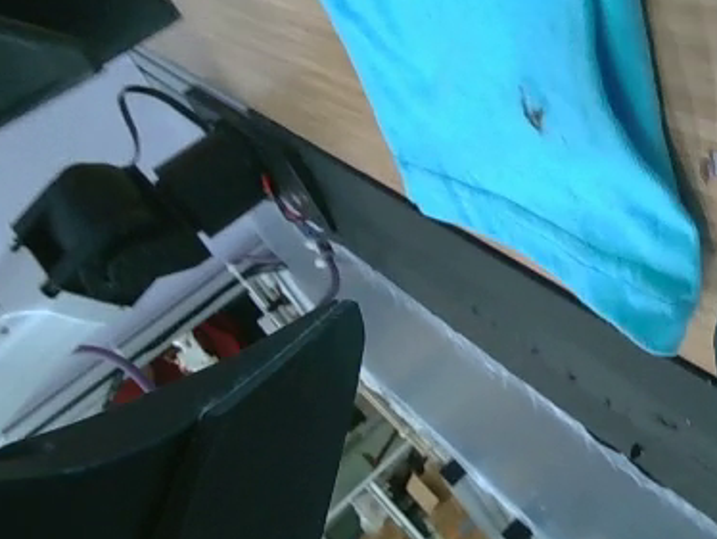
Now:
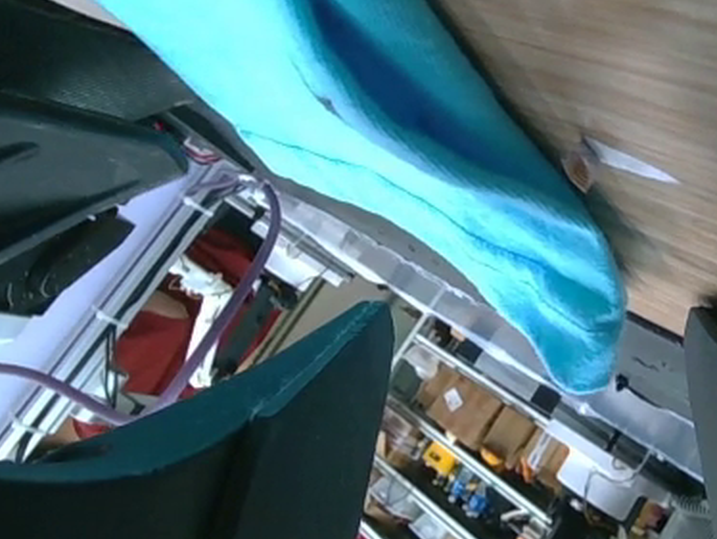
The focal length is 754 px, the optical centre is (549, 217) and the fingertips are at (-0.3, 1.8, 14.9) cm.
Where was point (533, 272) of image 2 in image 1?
[632, 271]
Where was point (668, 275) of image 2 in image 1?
out of view
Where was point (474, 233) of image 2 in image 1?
[589, 243]
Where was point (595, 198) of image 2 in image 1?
[698, 214]
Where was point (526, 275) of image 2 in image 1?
[625, 274]
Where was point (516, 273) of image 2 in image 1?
[617, 273]
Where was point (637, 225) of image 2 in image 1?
out of view
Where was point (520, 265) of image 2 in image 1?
[622, 266]
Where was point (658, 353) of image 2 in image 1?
[684, 408]
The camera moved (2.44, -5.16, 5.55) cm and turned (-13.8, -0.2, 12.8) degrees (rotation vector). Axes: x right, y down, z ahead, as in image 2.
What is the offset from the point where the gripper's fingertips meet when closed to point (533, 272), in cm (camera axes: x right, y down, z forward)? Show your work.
Same point in image 1: (632, 271)
Lens distortion: small
Without the rotation = (632, 271) rotated by (13.8, 0.2, -12.8) degrees = (625, 69)
Disparity in y = 69 - 272 = -203 px
Pixels from centre = 69 - 217 = -148 px
Depth = (focal length * move down - pixels from centre * move ahead) / disparity = (754 * (-5.16) - (-148) * 5.55) / (-203) = (-3890.64 - (-821.4)) / (-203) = -3069.24 / (-203) = 15.1 cm
Right of the camera = (x - centre x) * depth / focal length = (533 - 549) * 15.1 / 754 = -0.3 cm
Down from the camera = (y - centre y) * depth / focal length = (272 - 217) * 15.1 / 754 = 1.1 cm
Offset = (right, down, depth) - fingertips = (-0.3, 1.1, 15.1) - (-0.3, 1.8, 14.9) = (0.0, -0.7, 0.2) cm
Between the fingers? maybe
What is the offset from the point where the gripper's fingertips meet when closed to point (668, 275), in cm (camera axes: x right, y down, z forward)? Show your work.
Same point in image 1: out of view, so can't triangulate
Depth by eye ≈ 14.7 cm
Right of the camera = (x - centre x) * depth / focal length = (668 - 549) * 14.7 / 754 = 2.3 cm
Down from the camera = (y - centre y) * depth / focal length = (275 - 217) * 14.7 / 754 = 1.1 cm
Offset = (right, down, depth) - fingertips = (2.3, 1.1, 14.7) - (-0.3, 1.8, 14.9) = (2.6, -0.7, -0.2) cm
Between the fingers? maybe
